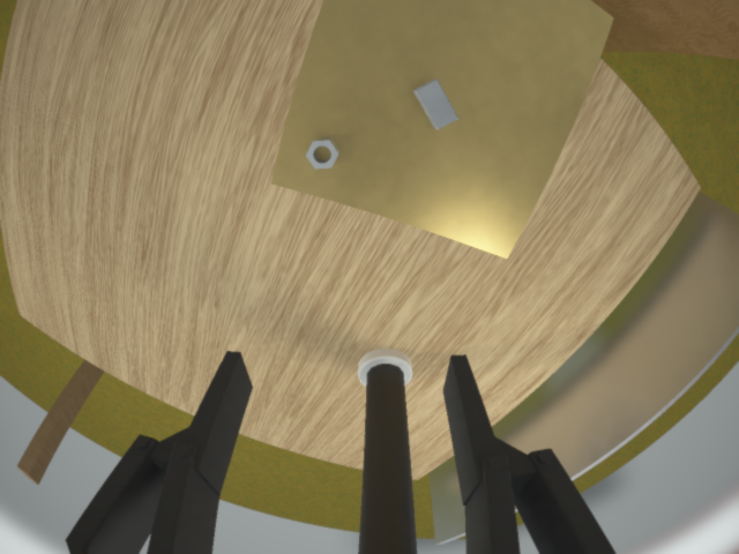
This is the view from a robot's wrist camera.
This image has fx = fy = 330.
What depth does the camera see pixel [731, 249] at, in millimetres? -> 308 mm.
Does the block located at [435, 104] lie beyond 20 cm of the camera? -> Yes.
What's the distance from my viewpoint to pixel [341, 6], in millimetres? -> 274 mm.
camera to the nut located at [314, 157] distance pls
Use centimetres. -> 35.6 cm.
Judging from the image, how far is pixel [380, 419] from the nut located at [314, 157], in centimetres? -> 34.0 cm.
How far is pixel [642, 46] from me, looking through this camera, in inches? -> 20.0 in.
